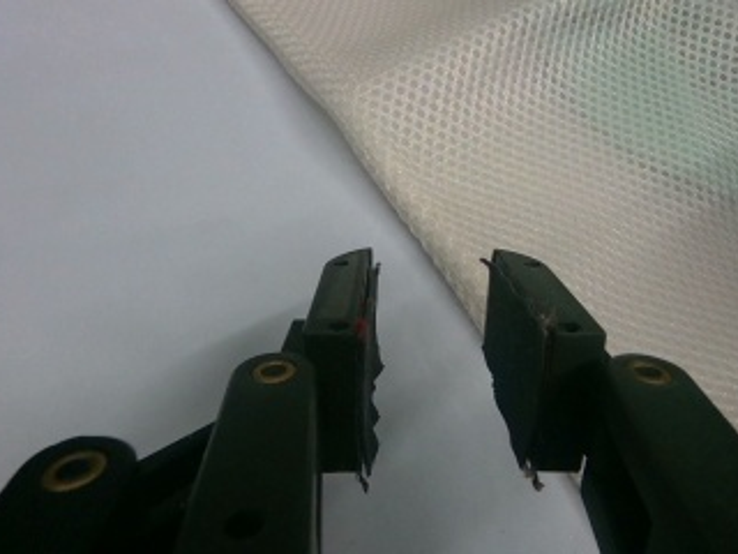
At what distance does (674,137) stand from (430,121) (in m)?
0.092

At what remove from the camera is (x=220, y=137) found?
0.567 ft

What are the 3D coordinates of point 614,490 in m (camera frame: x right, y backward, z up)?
(0.033, -0.065, -0.028)

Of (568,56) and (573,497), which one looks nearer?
(573,497)

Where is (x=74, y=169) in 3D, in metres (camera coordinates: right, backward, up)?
(-0.093, -0.161, 0.034)

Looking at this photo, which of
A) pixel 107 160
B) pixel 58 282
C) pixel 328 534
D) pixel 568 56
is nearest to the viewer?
pixel 328 534

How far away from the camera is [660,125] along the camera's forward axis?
0.593ft

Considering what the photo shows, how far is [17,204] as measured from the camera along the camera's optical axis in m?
0.153

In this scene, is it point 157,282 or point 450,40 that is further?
point 450,40

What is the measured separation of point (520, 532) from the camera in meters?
0.119

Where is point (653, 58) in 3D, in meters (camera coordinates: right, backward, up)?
(0.112, -0.192, 0.086)

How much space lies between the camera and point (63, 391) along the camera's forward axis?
0.418 ft

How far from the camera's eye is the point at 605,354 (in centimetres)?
7.3

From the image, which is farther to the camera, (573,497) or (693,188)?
(693,188)

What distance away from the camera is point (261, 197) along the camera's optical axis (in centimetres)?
16.2

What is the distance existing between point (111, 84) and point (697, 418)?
19.8cm

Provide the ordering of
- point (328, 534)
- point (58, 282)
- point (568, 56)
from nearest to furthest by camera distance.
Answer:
1. point (328, 534)
2. point (58, 282)
3. point (568, 56)

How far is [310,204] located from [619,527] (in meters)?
0.125

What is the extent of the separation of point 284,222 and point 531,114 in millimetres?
97

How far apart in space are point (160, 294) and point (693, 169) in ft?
0.598

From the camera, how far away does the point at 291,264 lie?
0.495 ft

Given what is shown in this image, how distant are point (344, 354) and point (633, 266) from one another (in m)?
0.118

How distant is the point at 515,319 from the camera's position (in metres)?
0.086
